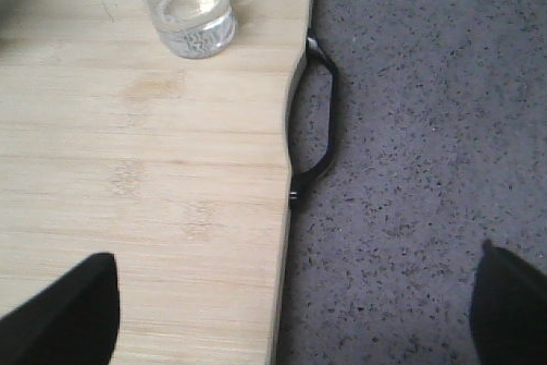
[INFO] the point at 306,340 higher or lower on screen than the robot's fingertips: Lower.
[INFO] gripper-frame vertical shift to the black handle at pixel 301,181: 4.2 centimetres down.
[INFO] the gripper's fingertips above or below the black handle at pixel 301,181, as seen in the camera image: Below.
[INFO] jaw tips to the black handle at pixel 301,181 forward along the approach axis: 14.8 centimetres.
